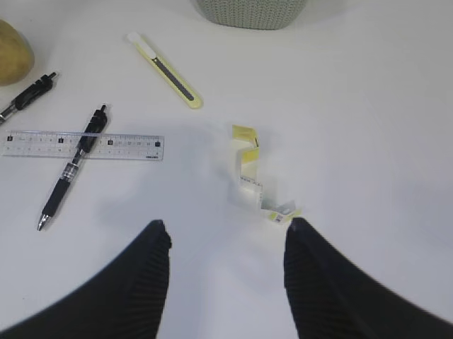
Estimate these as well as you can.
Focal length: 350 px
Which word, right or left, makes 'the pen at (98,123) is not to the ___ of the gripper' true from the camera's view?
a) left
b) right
b) right
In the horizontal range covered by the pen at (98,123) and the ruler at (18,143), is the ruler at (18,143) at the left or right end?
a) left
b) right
a) left
